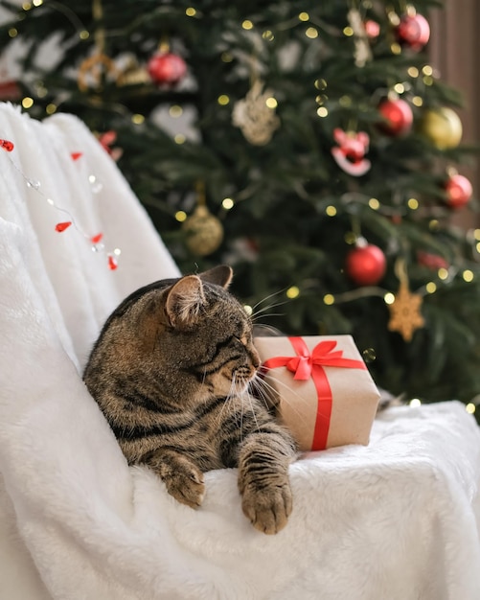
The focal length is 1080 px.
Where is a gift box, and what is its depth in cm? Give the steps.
Location: (319, 389)
Edges: (269, 337), (368, 442)
Span in pixels = √((368 - 269)² + (442 - 337)²) = 144 px
Physical span ≈ 16.9 cm
Distance = focal length · physical span / span in pixels = 1080 · 16.9 / 144 = 126.8 cm
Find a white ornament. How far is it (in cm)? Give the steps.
Location: (256, 115)
Edges: (254, 81), (259, 145)
Span in pixels = √((259 - 254)² + (145 - 81)²) = 64 px
Physical span ≈ 10.5 cm
Distance = focal length · physical span / span in pixels = 1080 · 10.5 / 64 = 177.2 cm
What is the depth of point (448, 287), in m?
1.899
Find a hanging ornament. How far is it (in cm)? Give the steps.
Location: (405, 307)
Edges: (401, 261), (407, 340)
Span in pixels = √((407 - 401)² + (340 - 261)²) = 79 px
Physical span ≈ 13.5 cm
Distance = focal length · physical span / span in pixels = 1080 · 13.5 / 79 = 184.6 cm
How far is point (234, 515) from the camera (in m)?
1.156
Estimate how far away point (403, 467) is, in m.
1.148
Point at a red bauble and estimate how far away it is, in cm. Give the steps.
Location: (366, 265)
Edges: (354, 282), (377, 246)
Span in pixels = √((377 - 354)² + (282 - 246)²) = 43 px
Physical span ≈ 7.2 cm
Distance = focal length · physical span / span in pixels = 1080 · 7.2 / 43 = 180.8 cm
